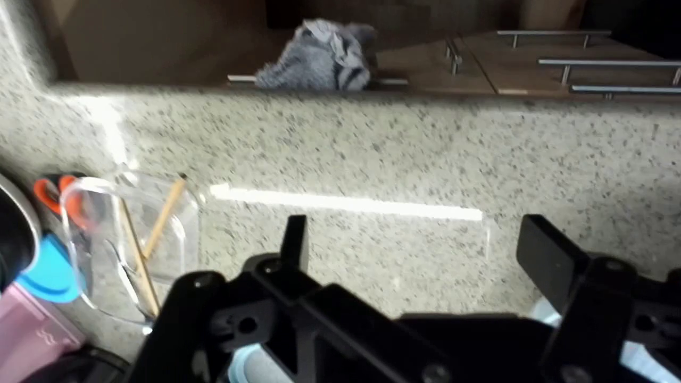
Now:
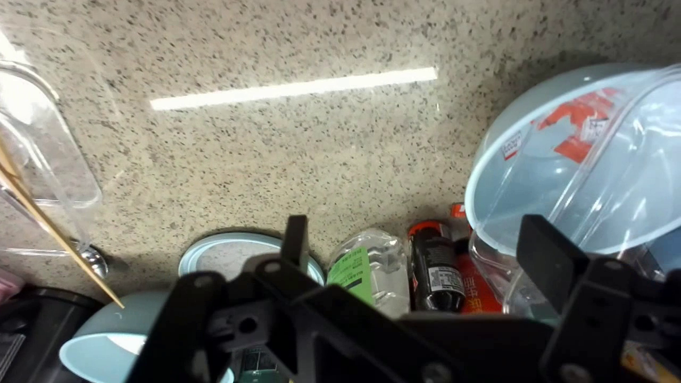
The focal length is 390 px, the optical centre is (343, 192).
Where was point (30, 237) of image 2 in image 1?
[115, 303]
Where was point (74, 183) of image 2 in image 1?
[175, 268]
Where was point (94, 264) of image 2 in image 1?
hidden
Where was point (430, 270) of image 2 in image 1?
out of view
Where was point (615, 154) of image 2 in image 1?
hidden
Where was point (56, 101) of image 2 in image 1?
[199, 208]
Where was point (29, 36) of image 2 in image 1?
[205, 164]
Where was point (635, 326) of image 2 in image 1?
on the gripper
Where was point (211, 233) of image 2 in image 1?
hidden
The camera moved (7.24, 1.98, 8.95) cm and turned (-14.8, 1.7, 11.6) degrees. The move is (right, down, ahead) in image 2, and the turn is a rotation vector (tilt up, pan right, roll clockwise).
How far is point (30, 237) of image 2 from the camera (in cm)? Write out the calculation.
Match in image 1: (115, 303)
Lens distortion: small
With the camera's turn undone = (115, 303) rotated by (14.8, -1.7, -11.6) degrees = (128, 244)
Shift in x = 128 − 30 = 98 px
Pixels from centre = 128 − 343 = -215 px
Depth = (focal length × move right − pixels from centre × move ahead) / shift = (390 × 7.24 − (-215) × 8.95) / 98 = (2823.6 − (-1924.25)) / 98 = 4747.85 / 98 = 48.4 cm
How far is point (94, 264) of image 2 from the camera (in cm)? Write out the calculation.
Match in image 1: hidden, so can't triangulate
Depth by eye ≈ 49.1 cm
